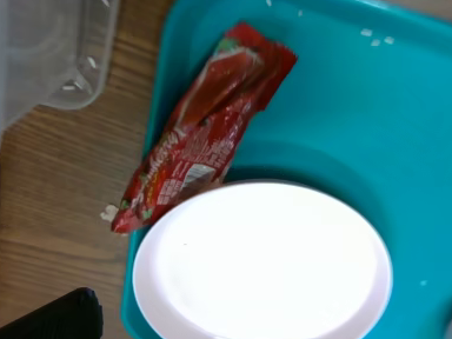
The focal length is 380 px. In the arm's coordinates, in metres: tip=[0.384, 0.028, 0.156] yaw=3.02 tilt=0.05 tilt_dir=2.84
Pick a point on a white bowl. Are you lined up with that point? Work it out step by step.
White bowl: at (261, 277)
Where the gripper would land: (271, 112)
Error right in the picture: about -0.008 m
Error up in the picture: about -0.132 m
Picture right, in the arm's axes = (cos(yaw), sin(yaw)) = (cos(3.02), sin(3.02)) = (-0.993, 0.121)
Picture up, in the arm's axes = (-sin(yaw), cos(yaw)) = (-0.121, -0.993)
Move = error right * picture right + error up * picture up = -0.008 * (-0.993, 0.121) + (-0.132) * (-0.121, -0.993) = (0.024, 0.130) m
New position = tip + move = (0.384, 0.028) + (0.024, 0.130) = (0.408, 0.158) m
Length of the move = sqrt(0.024^2 + 0.130^2) = 0.132 m
Lined up (within 0.02 m)? 0.132 >= 0.02, so no
